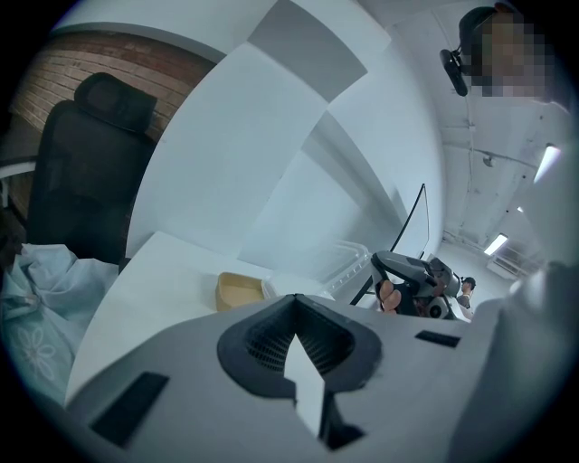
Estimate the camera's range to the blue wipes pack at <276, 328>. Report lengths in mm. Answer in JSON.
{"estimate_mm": null}
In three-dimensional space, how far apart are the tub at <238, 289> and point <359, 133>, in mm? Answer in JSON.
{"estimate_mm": 830}
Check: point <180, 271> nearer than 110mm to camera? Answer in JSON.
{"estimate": false}
